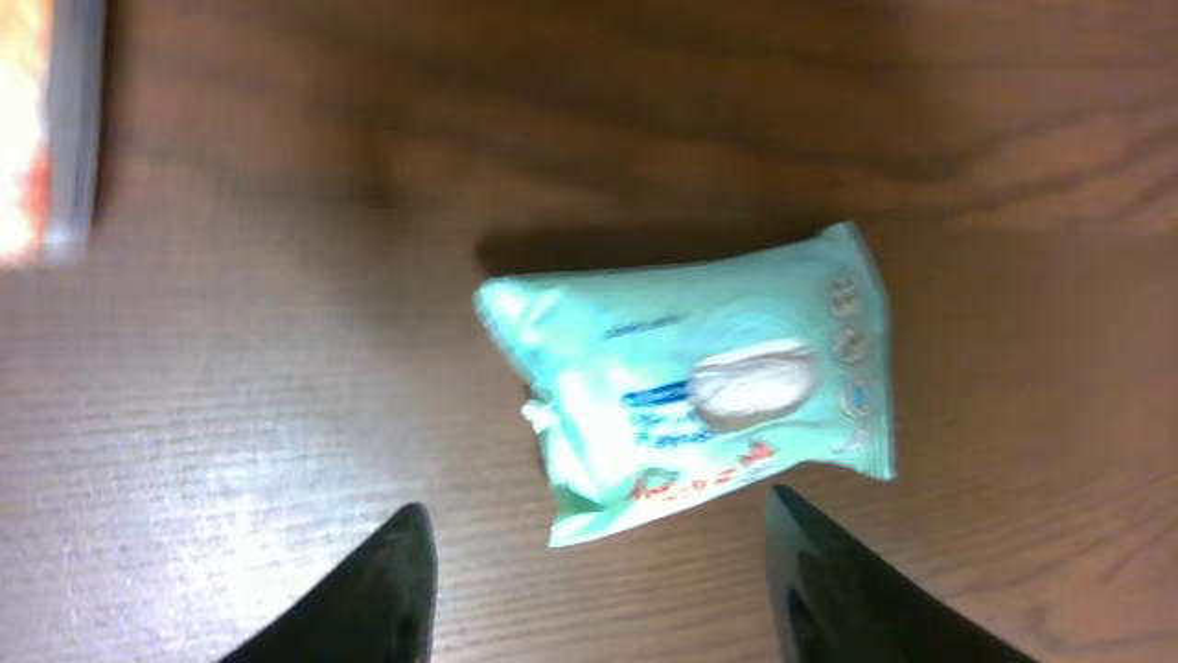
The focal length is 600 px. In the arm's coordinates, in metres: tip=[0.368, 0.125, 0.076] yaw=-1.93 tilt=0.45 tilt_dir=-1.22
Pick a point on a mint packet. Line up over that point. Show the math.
Mint packet: at (702, 367)
Going straight down, the gripper lands at: (483, 410)
Gap right in the picture ≈ 0.053 m
Gap up in the picture ≈ 0.016 m
Picture right, in the arm's axes = (cos(yaw), sin(yaw)) = (cos(-1.93), sin(-1.93)) = (-0.352, -0.936)
Picture up, in the arm's axes = (-sin(yaw), cos(yaw)) = (0.936, -0.352)
Move = gap right × picture right + gap up × picture up = 0.053 × (-0.352, -0.936) + 0.016 × (0.936, -0.352) = (-0.004, -0.055) m
Goal = tip + move = (0.368, 0.125) + (-0.004, -0.055) = (0.364, 0.070) m
Distance to move = √((-0.004)² + (-0.055)²) = 0.055 m
Lined up before the move (within 0.02 m)? 0.055 ≥ 0.02, so no
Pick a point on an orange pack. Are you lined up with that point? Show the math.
Orange pack: at (43, 91)
Going straight down, the gripper lands at: (483, 410)
Gap right in the picture ≈ -0.086 m
Gap up in the picture ≈ 0.076 m
Picture right, in the arm's axes = (cos(yaw), sin(yaw)) = (cos(-1.93), sin(-1.93)) = (-0.352, -0.936)
Picture up, in the arm's axes = (-sin(yaw), cos(yaw)) = (0.936, -0.352)
Move = gap right × picture right + gap up × picture up = -0.086 × (-0.352, -0.936) + 0.076 × (0.936, -0.352) = (0.101, 0.054) m
Goal = tip + move = (0.368, 0.125) + (0.101, 0.054) = (0.469, 0.179) m
Distance to move = √(0.101² + 0.054²) = 0.115 m
Lined up (within 0.02 m)? 0.115 ≥ 0.02, so no
